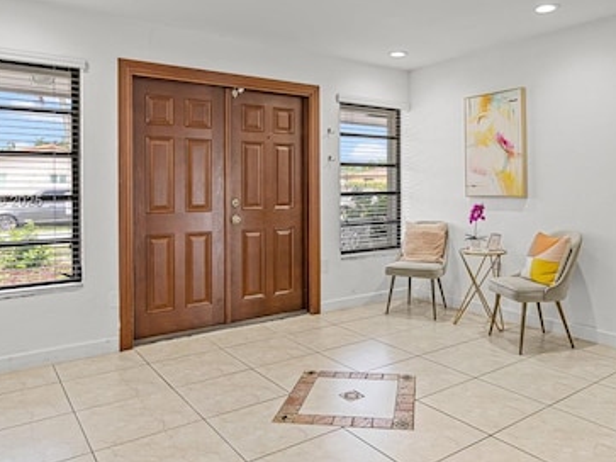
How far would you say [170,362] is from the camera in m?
3.90

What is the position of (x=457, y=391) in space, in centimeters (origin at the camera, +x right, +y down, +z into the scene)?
(89, 95, 312)

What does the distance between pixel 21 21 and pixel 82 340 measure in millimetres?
2218

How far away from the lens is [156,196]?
14.5ft

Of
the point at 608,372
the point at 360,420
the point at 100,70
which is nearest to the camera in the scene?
the point at 360,420

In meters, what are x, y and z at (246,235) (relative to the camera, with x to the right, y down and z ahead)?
(-0.52, 0.03, 4.87)

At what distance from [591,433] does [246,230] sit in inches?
126

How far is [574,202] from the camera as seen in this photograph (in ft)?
13.2

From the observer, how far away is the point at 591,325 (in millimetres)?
3964

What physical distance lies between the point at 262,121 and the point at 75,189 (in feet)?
5.46

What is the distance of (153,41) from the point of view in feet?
13.7

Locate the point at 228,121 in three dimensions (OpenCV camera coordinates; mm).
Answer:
(-672, -957, 4678)

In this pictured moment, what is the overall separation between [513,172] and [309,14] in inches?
85.4

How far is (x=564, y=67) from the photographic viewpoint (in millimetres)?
4020

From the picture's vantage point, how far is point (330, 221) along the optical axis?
17.0 ft

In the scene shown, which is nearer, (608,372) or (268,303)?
(608,372)

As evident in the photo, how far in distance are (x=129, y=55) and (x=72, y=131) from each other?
2.34 feet

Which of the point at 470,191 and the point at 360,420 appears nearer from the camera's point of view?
the point at 360,420

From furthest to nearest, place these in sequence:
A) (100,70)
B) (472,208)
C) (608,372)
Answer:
(472,208), (100,70), (608,372)

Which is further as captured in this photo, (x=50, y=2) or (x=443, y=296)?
(x=443, y=296)

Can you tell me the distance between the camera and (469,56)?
4870 mm

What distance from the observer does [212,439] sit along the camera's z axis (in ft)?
8.85

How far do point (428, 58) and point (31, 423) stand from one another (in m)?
4.26
